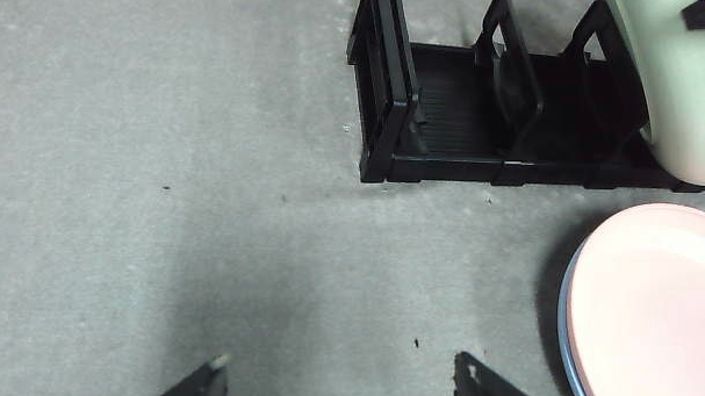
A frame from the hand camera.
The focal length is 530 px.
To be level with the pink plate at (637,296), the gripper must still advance 22 cm.
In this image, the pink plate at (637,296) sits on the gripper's right.
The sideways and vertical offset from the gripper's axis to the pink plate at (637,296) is 20 cm right and 9 cm down.
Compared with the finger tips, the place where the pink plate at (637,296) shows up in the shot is higher.
